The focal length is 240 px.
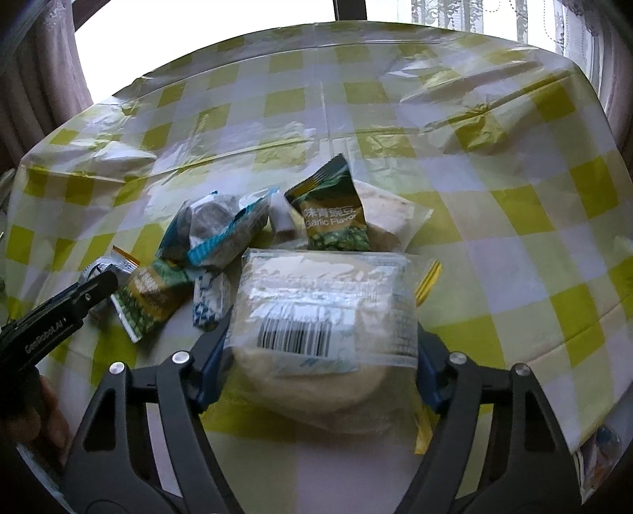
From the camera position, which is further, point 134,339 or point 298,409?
point 134,339

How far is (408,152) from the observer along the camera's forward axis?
0.219m

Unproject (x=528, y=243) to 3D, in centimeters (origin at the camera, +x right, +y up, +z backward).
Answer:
(16.1, 0.3, -13.7)

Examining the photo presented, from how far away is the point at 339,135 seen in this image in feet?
0.813

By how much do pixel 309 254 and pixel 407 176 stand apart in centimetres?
14.2

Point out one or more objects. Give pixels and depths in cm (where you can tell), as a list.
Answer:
- yellow-and-white checked cloth (514, 206): 16.2 cm
- clear-wrapped pastry (328, 316)
- small blue-white sweet (209, 297): 12.7 cm

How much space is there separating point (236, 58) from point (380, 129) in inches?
12.55

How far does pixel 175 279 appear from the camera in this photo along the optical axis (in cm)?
14.0

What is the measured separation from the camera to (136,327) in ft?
0.386

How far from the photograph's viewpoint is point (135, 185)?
0.868 feet

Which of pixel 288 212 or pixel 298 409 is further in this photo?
pixel 288 212

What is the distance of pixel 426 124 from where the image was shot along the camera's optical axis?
0.236 metres

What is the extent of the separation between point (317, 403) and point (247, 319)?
0.039 m

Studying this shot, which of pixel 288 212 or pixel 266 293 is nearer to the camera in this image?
pixel 266 293

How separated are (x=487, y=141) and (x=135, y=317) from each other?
344mm

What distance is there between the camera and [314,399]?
0.232 feet

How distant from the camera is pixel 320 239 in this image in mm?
121

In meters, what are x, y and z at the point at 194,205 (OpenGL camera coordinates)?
(-0.078, 0.026, -0.137)
